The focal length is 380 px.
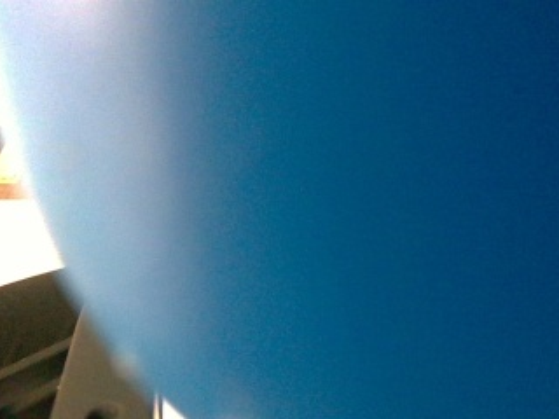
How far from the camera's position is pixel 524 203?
0.048 metres

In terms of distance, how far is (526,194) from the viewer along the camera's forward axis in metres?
0.048

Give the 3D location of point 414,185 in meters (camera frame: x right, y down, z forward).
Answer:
(0.018, -0.003, 0.050)

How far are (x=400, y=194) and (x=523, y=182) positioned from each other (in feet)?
0.048

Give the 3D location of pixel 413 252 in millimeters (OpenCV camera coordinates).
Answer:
(18, 6, 52)

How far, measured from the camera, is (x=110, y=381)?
0.071 m

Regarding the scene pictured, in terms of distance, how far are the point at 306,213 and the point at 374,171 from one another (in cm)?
1.1

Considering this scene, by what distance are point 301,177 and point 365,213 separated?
0.010 meters

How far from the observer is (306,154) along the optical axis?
0.052 m

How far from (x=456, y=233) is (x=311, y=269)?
0.066ft

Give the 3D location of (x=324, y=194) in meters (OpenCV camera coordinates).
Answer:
(0.006, -0.002, 0.053)

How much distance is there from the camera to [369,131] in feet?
0.163

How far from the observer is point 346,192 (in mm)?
52

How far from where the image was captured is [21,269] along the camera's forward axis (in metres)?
0.986

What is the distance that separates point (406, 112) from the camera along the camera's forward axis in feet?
0.158

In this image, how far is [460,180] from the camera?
0.049 m
